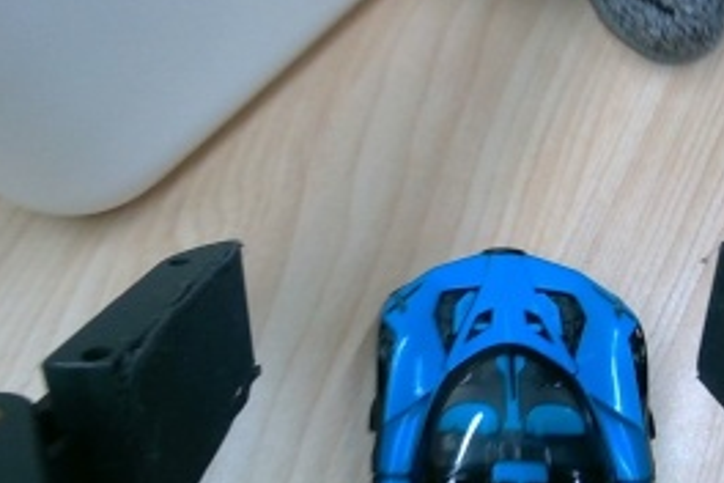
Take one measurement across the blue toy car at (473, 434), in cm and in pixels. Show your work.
Physical size: about 6.4 cm
Endpoints: (377, 434), (651, 434)
Size in the image = 651 - 377 = 274 px
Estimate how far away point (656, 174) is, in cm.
19.3
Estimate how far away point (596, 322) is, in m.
0.148
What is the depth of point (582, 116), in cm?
20.3
